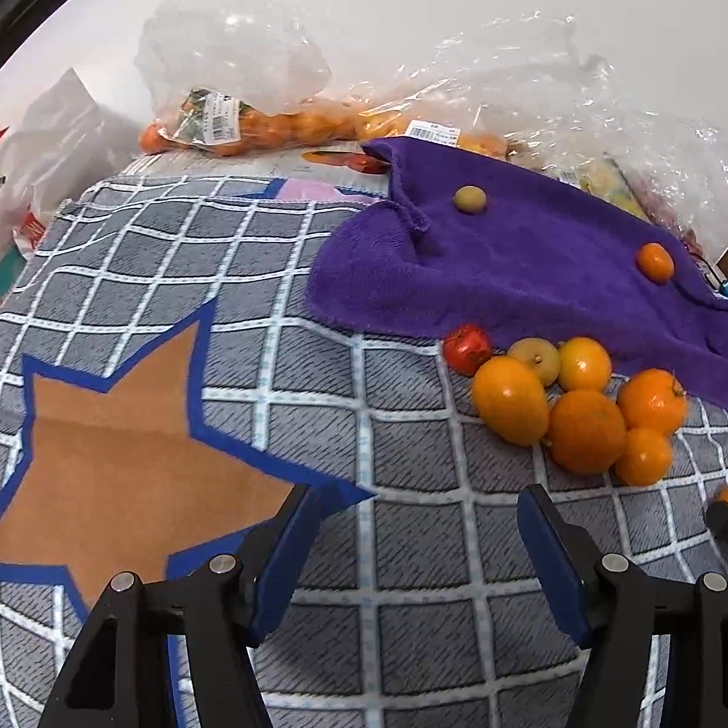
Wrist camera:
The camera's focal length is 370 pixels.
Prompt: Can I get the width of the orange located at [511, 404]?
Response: 1.6 inches.

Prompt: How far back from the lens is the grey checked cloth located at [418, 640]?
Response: 4.2 inches.

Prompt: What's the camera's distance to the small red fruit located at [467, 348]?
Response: 6.7 inches.

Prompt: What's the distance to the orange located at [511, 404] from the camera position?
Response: 6.1 inches.

